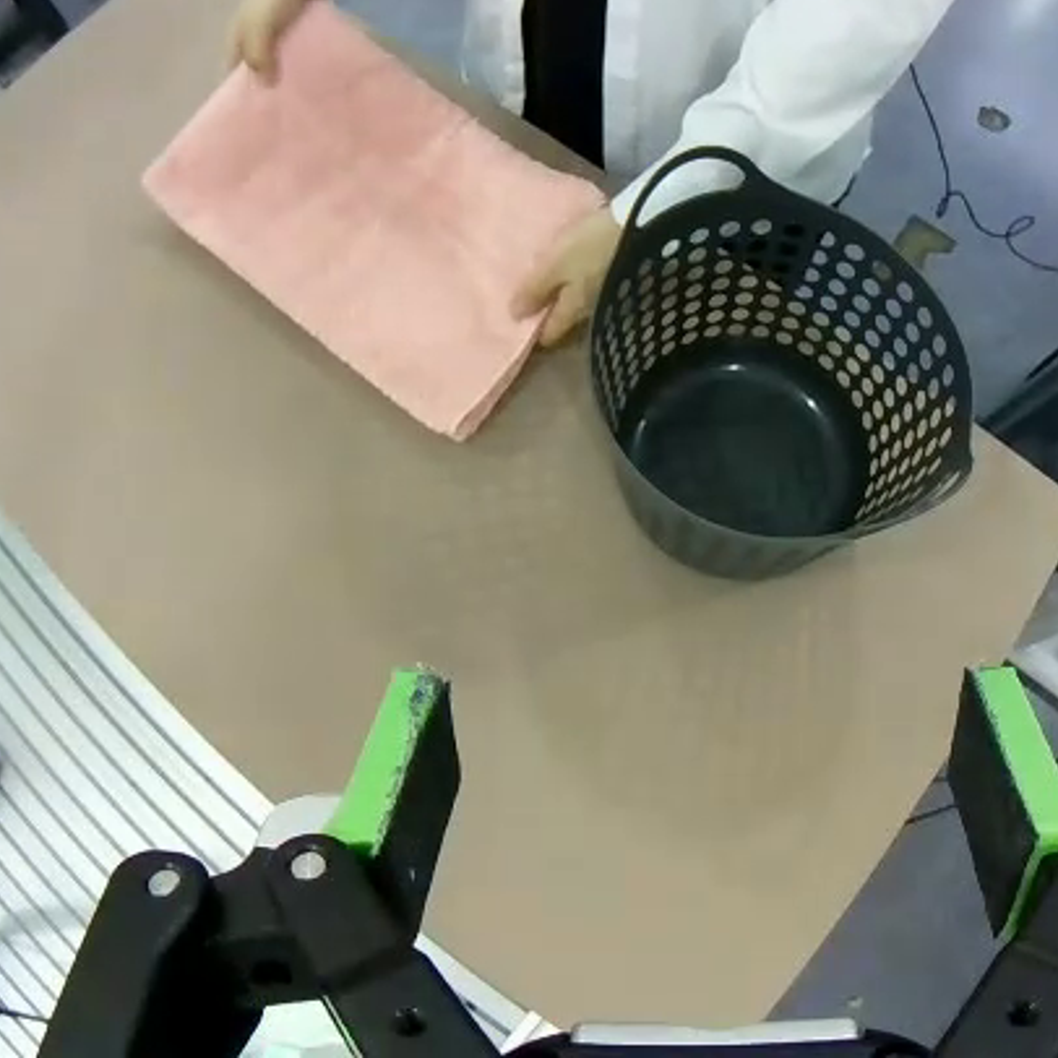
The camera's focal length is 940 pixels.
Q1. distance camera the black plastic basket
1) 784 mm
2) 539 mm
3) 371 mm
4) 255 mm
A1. 1

